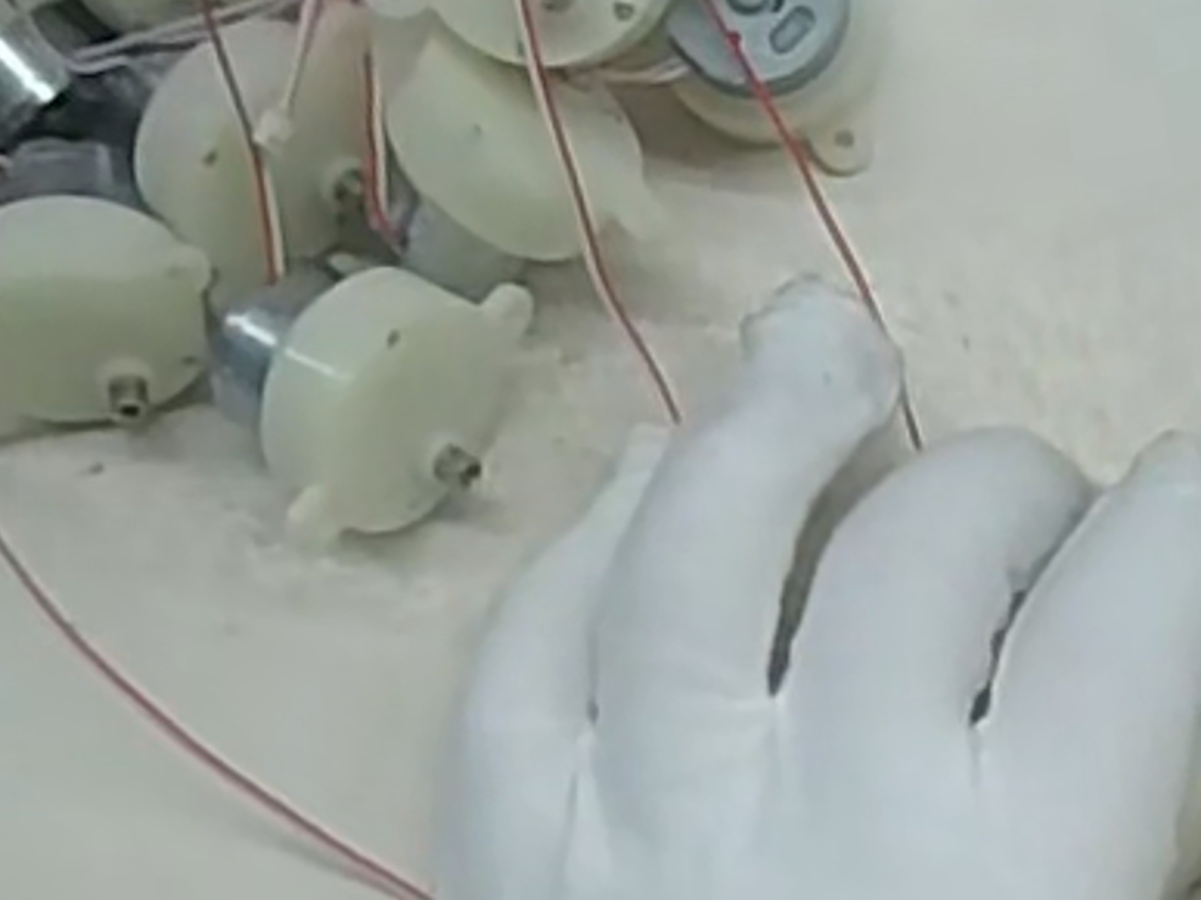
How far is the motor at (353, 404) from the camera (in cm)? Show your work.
Opposite edges: (213, 344), (522, 342)
True size ≈ 4.0 cm
Size in the image = √((522 − 213)² + (344 − 342)²) = 309 px
Focal length ≈ 1810 px
Distance from the camera = focal length × true size ÷ size in the image = 1810 × 4.0 ÷ 309 = 23.4 cm
